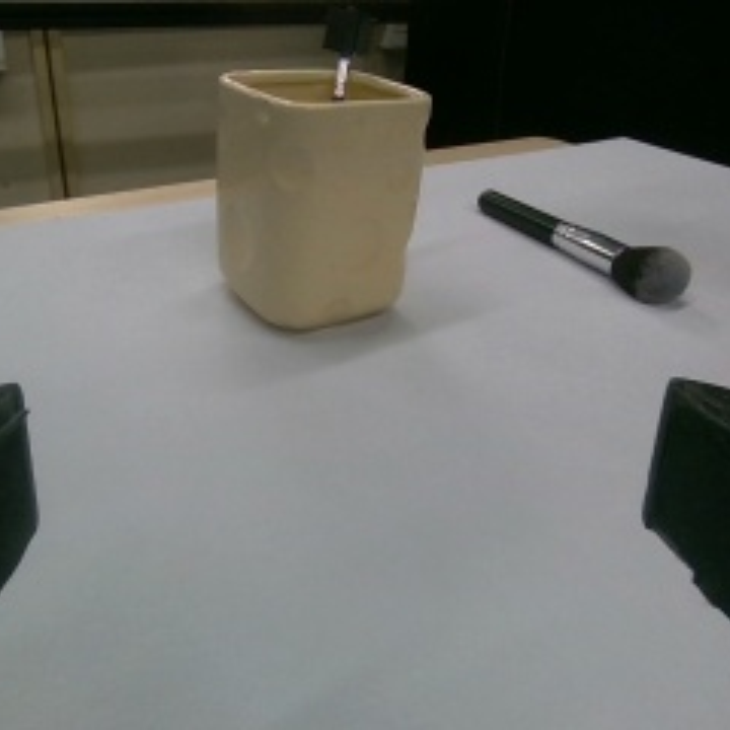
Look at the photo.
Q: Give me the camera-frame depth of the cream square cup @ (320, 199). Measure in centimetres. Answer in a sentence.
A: The distance between the lens and the cream square cup @ (320, 199) is 28.6 cm.
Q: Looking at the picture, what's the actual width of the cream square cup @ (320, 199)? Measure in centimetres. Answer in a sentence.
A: The cream square cup @ (320, 199) measures 9.5 cm across.
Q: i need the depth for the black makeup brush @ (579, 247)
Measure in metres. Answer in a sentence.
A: The black makeup brush @ (579, 247) is at a depth of 0.409 m.
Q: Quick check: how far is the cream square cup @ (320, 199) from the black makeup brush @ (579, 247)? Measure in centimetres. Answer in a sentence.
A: The distance of the cream square cup @ (320, 199) from the black makeup brush @ (579, 247) is about 21.0 cm.
